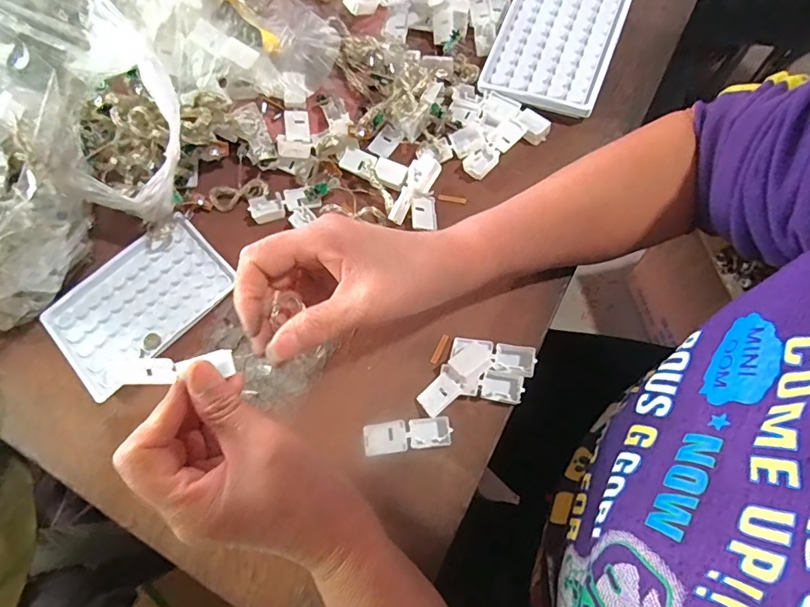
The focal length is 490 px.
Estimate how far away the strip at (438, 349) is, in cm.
33.8
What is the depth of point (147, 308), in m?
0.364
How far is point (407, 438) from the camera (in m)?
0.309
